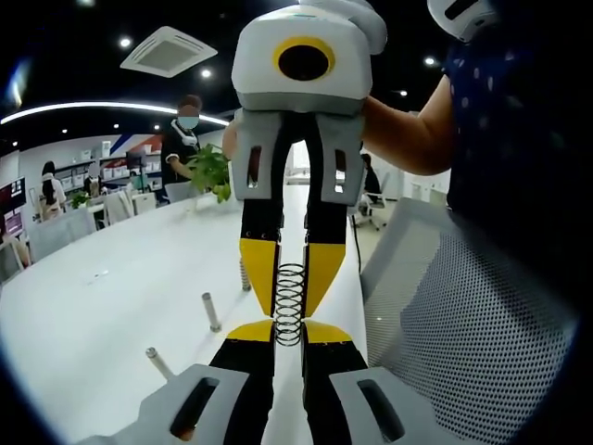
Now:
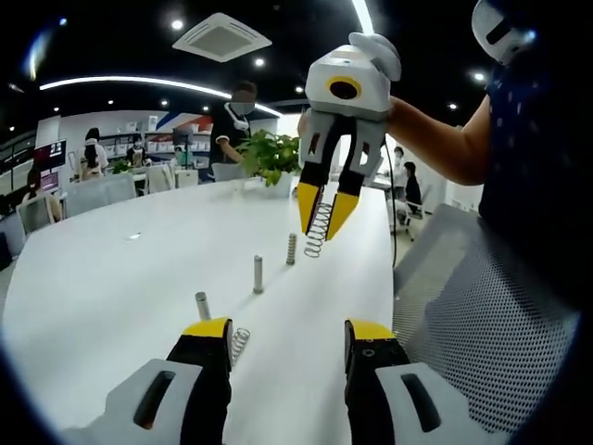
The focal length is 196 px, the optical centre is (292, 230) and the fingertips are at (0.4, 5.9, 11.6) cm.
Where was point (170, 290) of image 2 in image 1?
[132, 337]
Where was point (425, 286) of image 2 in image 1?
[396, 290]
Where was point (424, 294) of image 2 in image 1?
[396, 299]
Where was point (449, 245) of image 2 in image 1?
[418, 239]
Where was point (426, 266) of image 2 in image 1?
[395, 266]
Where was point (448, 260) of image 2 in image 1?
[419, 256]
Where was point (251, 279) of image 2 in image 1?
[206, 316]
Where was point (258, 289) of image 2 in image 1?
[214, 327]
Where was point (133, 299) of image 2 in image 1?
[103, 351]
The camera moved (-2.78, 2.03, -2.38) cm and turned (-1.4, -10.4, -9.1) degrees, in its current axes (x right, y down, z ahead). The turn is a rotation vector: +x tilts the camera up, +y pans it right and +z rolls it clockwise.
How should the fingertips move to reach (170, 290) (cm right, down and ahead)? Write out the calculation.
Match in image 1: (132, 337)
Lens distortion: too large to triangulate
Depth ~ 24.0 cm
Right of the camera ~ -18.3 cm
Down from the camera ~ 9.0 cm
Offset = (right, down, depth) - fingertips = (-18.3, 9.0, 24.0) - (0.4, 5.9, 11.6) = (-18.7, 3.1, 12.4) cm
If I closed now, would that point be between the fingertips? no
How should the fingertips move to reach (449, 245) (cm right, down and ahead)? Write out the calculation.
Match in image 1: (418, 239)
Lens distortion: too large to triangulate
Depth ~ 23.1 cm
Right of the camera ~ 24.3 cm
Down from the camera ~ 2.3 cm
Offset = (right, down, depth) - fingertips = (24.3, 2.3, 23.1) - (0.4, 5.9, 11.6) = (23.9, -3.6, 11.5) cm
If I closed now, would that point be between the fingertips? no
